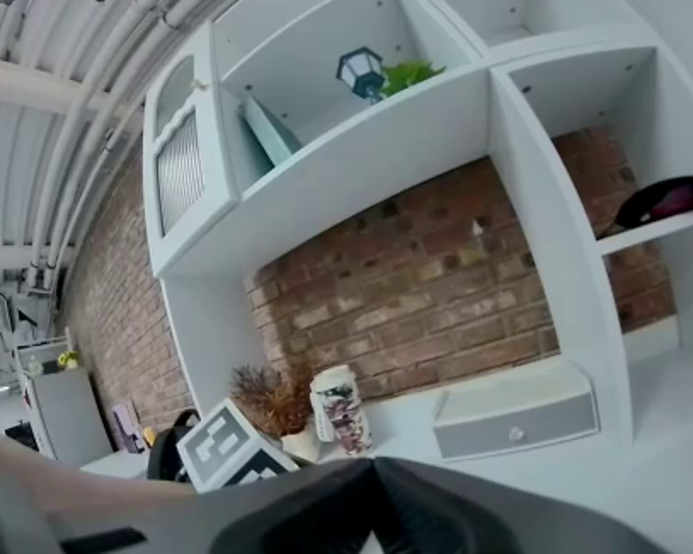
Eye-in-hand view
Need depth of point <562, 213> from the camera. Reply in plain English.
Seen from the camera, point <562, 213> lies at a depth of 237mm.
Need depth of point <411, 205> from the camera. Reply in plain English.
Seen from the camera, point <411, 205> lies at a depth of 601mm.
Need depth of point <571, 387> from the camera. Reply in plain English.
Seen from the camera, point <571, 387> lies at a depth of 255mm.
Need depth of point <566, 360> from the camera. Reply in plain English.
Seen from the camera, point <566, 360> lies at a depth of 342mm.
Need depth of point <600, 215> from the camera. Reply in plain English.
Seen from the camera, point <600, 215> lies at a depth of 412mm.
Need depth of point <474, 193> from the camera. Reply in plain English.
Seen from the camera, point <474, 193> lies at a depth of 540mm.
